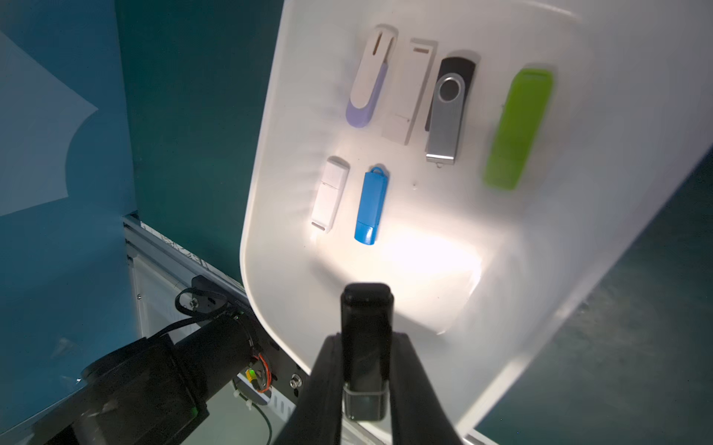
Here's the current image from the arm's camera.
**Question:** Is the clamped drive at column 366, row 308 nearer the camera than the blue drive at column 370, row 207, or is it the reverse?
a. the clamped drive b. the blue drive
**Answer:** a. the clamped drive

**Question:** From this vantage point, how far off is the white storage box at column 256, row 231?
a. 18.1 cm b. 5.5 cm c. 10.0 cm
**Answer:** a. 18.1 cm

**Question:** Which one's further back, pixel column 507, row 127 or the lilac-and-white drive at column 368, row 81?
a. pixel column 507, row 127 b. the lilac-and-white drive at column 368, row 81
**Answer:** b. the lilac-and-white drive at column 368, row 81

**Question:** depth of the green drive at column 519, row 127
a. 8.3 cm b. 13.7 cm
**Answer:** b. 13.7 cm

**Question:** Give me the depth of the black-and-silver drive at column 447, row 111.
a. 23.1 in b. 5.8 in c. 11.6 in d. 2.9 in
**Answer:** b. 5.8 in

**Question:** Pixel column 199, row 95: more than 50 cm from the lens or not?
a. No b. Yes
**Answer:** a. No

